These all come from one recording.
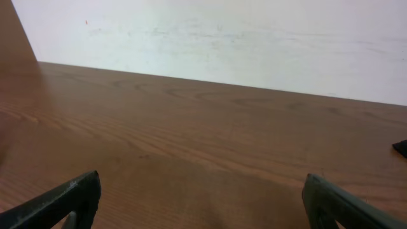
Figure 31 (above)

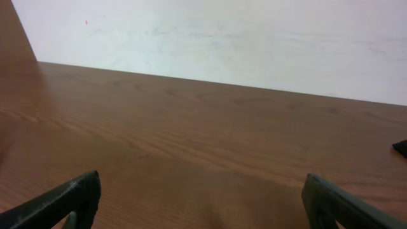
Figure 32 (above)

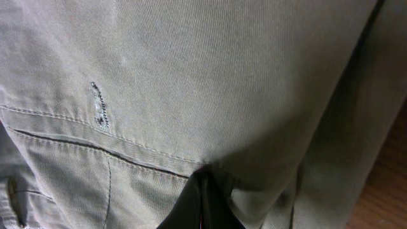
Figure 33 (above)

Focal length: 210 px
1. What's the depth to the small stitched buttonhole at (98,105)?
106 mm
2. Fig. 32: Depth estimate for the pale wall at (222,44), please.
585 mm
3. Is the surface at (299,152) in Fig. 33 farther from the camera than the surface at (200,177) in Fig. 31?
no
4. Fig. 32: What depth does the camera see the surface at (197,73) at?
655 mm
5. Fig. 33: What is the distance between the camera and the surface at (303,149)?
84 mm
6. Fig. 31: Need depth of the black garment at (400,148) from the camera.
359 mm
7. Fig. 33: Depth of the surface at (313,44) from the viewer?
67 mm
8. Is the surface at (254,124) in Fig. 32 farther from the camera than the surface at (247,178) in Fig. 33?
yes
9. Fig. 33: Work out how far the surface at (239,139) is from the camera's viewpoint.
83 mm
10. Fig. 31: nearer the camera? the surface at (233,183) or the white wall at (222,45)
the surface at (233,183)
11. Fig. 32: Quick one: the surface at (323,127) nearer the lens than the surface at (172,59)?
yes
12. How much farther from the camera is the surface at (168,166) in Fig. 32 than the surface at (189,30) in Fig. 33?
265 mm
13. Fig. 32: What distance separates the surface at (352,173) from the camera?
319 mm
